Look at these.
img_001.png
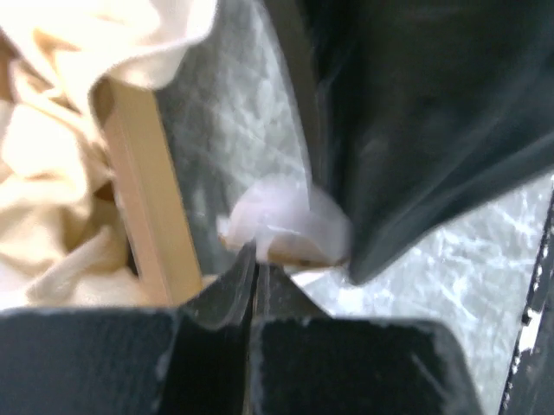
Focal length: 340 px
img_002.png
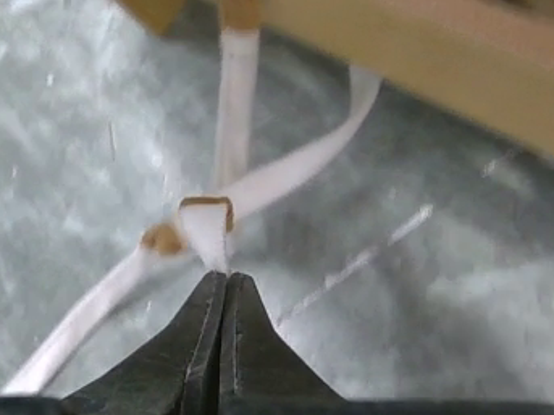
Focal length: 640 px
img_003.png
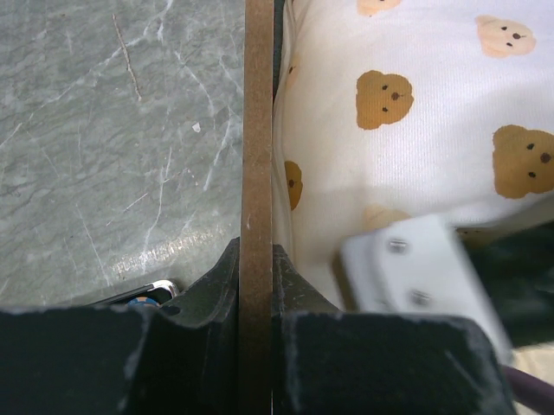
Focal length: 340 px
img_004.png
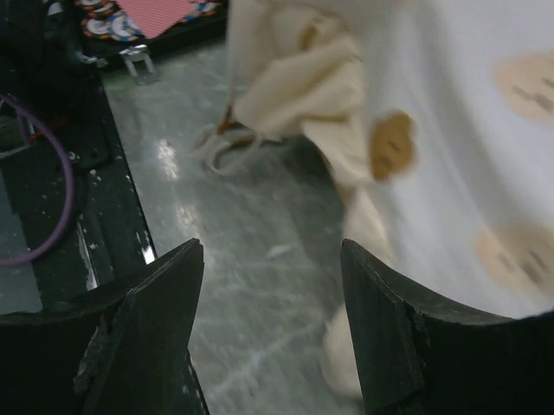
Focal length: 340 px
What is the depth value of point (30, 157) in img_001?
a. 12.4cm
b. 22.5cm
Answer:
a.
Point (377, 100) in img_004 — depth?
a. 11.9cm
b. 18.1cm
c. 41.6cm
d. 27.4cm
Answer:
b.
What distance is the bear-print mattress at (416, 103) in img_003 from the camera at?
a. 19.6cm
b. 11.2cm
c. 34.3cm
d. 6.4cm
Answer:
a.
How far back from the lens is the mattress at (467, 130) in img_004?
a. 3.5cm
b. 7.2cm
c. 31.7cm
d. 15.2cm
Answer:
d.
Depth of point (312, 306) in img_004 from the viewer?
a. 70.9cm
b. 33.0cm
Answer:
b.
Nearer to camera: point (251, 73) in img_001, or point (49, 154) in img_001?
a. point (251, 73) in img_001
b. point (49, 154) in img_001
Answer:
b.
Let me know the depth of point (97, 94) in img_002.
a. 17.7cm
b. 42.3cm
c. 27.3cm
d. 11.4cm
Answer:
c.
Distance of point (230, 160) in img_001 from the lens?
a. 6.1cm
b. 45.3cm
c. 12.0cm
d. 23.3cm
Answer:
d.
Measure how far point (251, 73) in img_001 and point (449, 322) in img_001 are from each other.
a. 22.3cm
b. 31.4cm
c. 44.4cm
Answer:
a.
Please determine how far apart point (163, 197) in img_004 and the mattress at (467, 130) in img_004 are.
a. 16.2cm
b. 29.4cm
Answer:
b.
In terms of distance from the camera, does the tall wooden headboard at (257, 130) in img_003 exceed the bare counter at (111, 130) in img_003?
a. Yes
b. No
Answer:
b.
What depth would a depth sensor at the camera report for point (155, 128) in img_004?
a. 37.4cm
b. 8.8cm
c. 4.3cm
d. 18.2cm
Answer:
a.
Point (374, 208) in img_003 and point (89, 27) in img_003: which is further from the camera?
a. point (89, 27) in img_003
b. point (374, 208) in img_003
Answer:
a.
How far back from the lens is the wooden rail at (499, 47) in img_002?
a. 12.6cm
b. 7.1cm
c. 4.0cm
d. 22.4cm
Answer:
a.
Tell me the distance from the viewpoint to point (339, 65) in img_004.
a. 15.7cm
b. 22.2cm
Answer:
b.
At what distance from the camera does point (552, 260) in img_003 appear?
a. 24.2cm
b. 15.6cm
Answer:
b.
